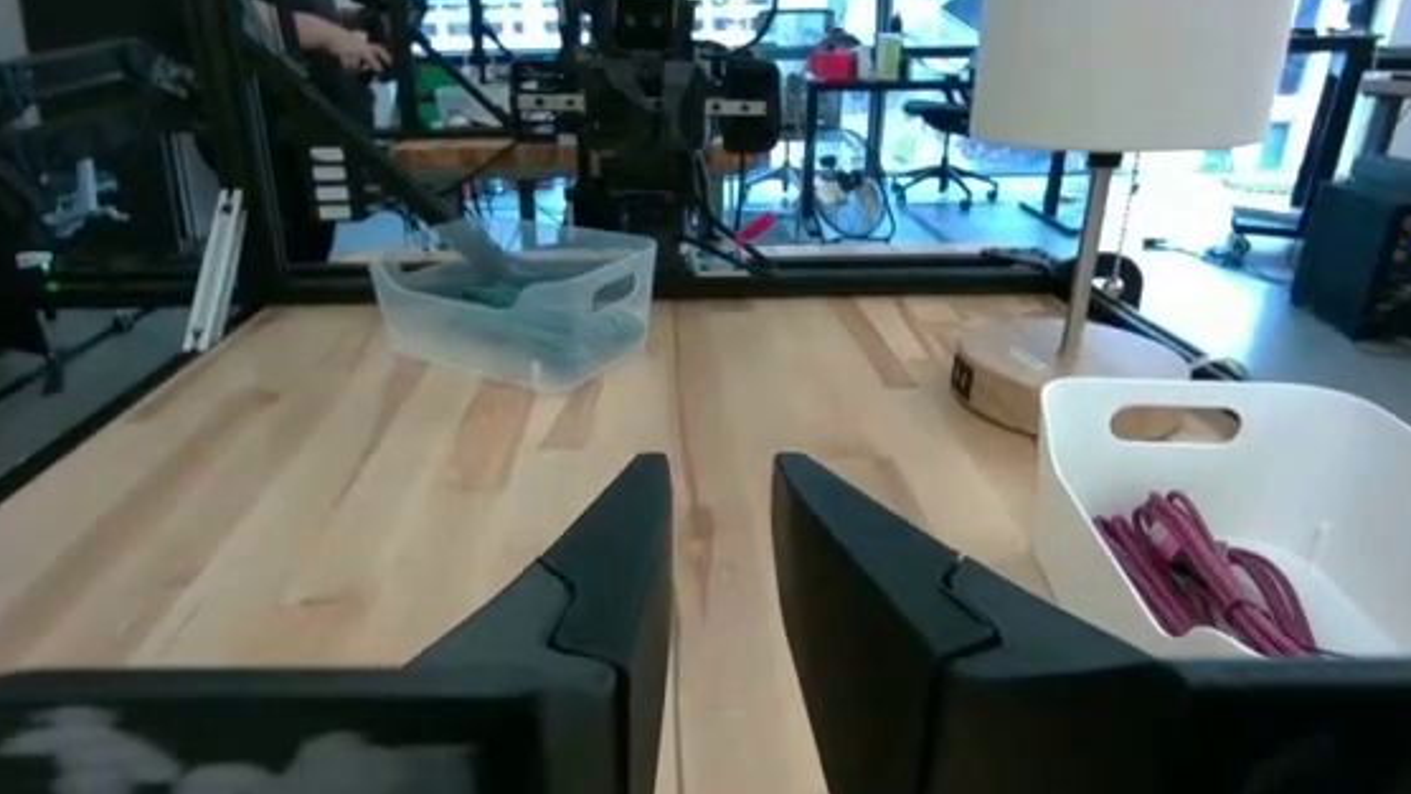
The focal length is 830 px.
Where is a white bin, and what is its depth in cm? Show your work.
Location: (539, 341)
Edges: (376, 291), (649, 319)
Apparent size = sqrt((649 - 376)**2 + (319 - 291)**2) = 274 px
Actual size ~ 20.5 cm
Distance = focal length * actual size / apparent size = 830 * 20.5 / 274 = 62.1 cm
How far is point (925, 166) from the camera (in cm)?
443.2
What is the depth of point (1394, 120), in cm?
311.5
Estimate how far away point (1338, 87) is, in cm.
344.7
